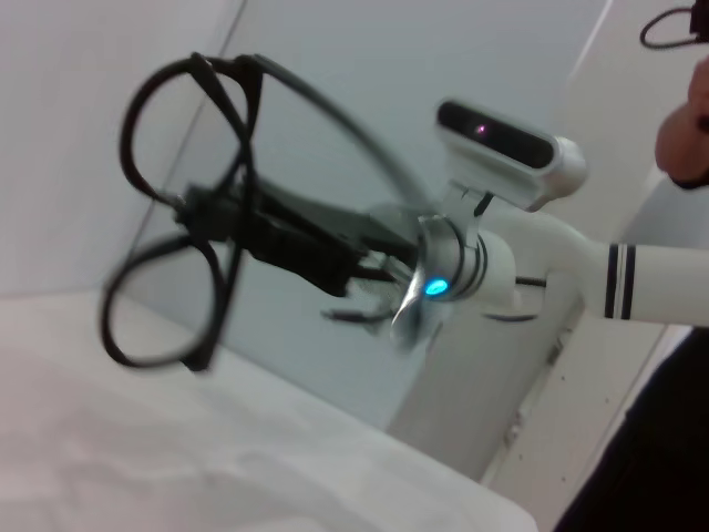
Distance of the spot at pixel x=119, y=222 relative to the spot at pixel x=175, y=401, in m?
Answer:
0.267 m
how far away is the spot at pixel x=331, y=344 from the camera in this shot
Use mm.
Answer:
809 mm
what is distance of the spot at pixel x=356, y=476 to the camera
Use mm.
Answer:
642 mm
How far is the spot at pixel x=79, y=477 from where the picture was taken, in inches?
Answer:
17.0 in
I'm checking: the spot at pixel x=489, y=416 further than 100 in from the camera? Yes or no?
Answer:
no
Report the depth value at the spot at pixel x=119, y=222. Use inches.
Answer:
30.7 in
